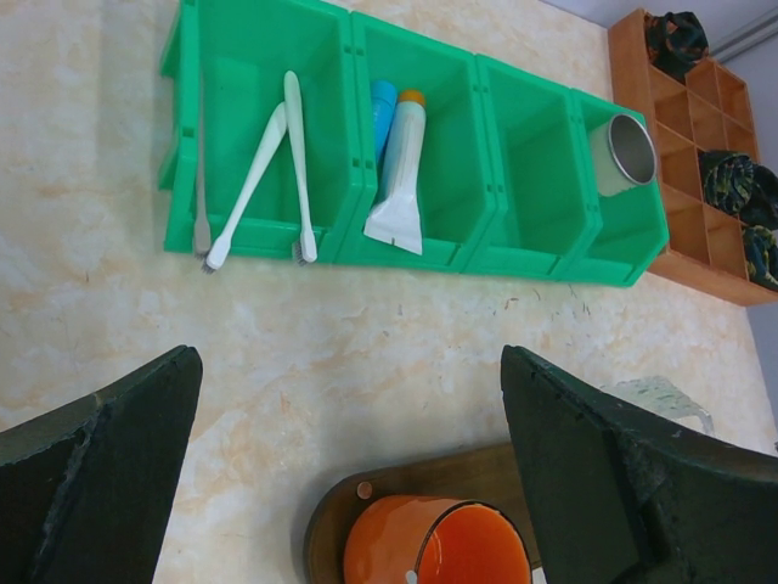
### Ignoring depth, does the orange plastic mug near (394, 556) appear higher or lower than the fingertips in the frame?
Lower.

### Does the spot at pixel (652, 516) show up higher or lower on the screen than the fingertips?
Lower.

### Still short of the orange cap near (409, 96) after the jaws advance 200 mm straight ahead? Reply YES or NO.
YES.

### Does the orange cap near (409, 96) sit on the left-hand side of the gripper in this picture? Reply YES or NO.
NO.

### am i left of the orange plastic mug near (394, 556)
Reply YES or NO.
YES.

